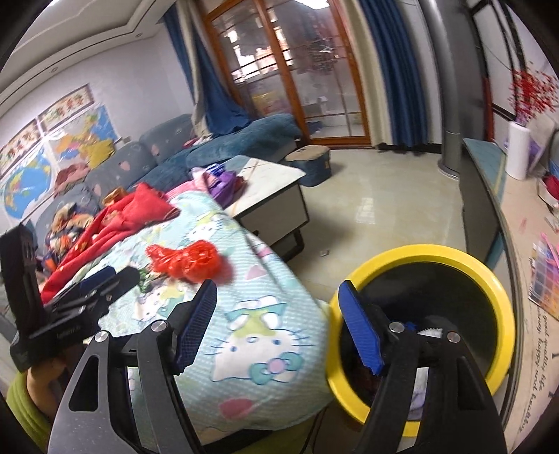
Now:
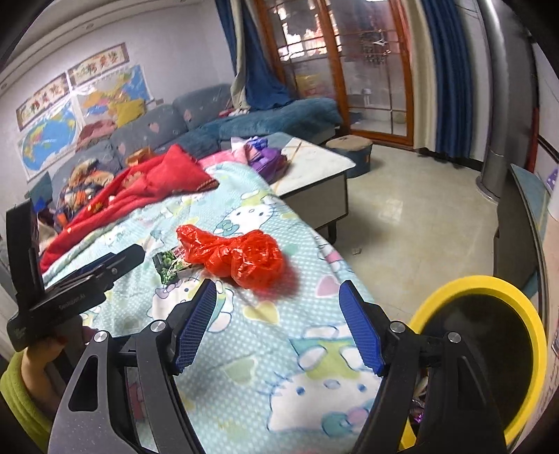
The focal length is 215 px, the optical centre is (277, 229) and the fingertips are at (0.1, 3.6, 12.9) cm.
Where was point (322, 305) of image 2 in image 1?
[248, 286]
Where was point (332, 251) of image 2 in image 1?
[264, 248]
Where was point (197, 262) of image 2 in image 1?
[163, 271]
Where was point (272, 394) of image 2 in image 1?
[215, 354]
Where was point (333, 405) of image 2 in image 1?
[255, 357]
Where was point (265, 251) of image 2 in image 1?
[204, 252]
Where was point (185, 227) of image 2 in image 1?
[151, 246]
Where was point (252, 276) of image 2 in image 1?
[195, 270]
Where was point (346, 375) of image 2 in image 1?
[264, 333]
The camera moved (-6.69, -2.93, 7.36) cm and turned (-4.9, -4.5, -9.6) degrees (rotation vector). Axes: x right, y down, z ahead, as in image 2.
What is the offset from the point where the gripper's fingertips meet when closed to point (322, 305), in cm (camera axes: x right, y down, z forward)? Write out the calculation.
In image 1: (248, 286)
Lens distortion: small
With the camera's turn undone = (248, 286) rotated by (4.9, 4.5, 9.6) degrees = (258, 262)
Shift in x = 258 − 322 = -64 px
Pixels from centre = 258 − 277 = -19 px
Depth = (focal length × move right − pixels from centre × move ahead) / shift = (215 × (-6.69) − (-19) × 7.36) / (-64) = (-1438.35 − (-139.84)) / (-64) = -1298.51 / (-64) = 20.3 cm
Right of the camera ≈ 4.5 cm
Down from the camera ≈ 7.6 cm
Offset = (right, down, depth) − fingertips = (4.5, 7.6, 20.3) − (0.1, 3.6, 12.9) = (4.4, 4.0, 7.4) cm
Would closing now pinch that exact spot? no
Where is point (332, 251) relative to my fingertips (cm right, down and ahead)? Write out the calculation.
In image 1: (264, 248)
Lens distortion: small
With the camera's turn undone = (264, 248) rotated by (4.9, 4.5, 9.6) degrees = (279, 229)
Shift in x = 279 − 332 = -53 px
Pixels from centre = 279 − 277 = 2 px
Depth = (focal length × move right − pixels from centre × move ahead) / shift = (215 × (-6.69) − 2 × 7.36) / (-53) = (-1438.35 − 14.72) / (-53) = -1453.07 / (-53) = 27.4 cm
Right of the camera = (x − centre x) × depth / focal length = (332 − 277) × 27.4 / 215 = 7.0 cm
Down from the camera = (y − centre y) × depth / focal length = (251 − 229) × 27.4 / 215 = 2.8 cm
Offset = (right, down, depth) − fingertips = (7.0, 2.8, 27.4) − (0.1, 3.6, 12.9) = (6.9, -0.8, 14.5) cm
Would closing now pinch that exact spot? no
